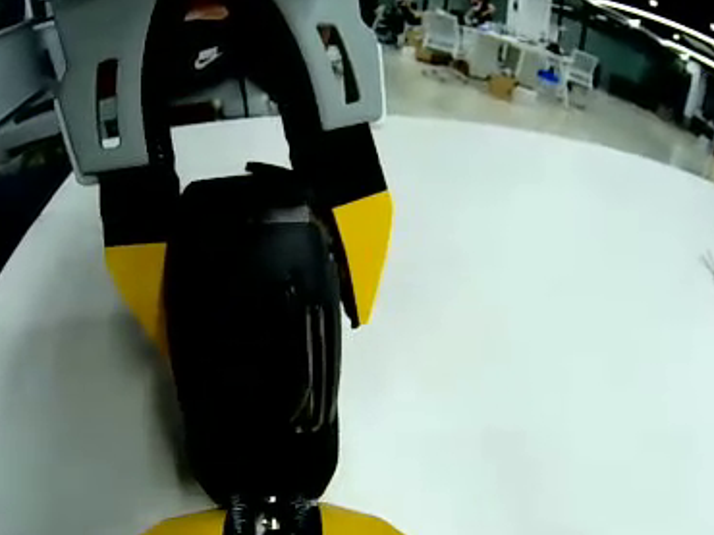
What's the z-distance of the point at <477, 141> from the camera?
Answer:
Looks like 429 mm.
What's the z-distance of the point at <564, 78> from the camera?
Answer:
Looks like 3743 mm.
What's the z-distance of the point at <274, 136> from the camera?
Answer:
Looks like 391 mm.
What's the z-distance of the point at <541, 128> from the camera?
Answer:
Looks like 2976 mm.
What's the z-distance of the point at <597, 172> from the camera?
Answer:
Looks like 434 mm.
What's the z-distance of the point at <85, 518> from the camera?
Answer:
Looks like 99 mm.
